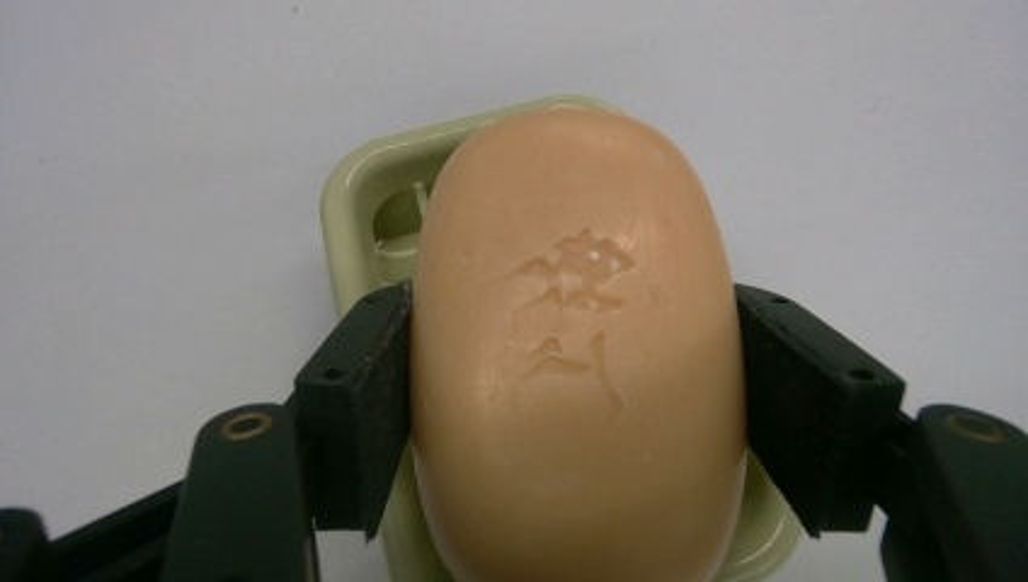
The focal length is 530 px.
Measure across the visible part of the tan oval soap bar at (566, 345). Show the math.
Physical span ≈ 5.1 cm
Endpoints: (413, 345), (738, 345)
Apparent span = 738 − 413 = 325 px
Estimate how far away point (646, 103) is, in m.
0.18
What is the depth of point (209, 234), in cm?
16.2
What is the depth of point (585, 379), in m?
0.07
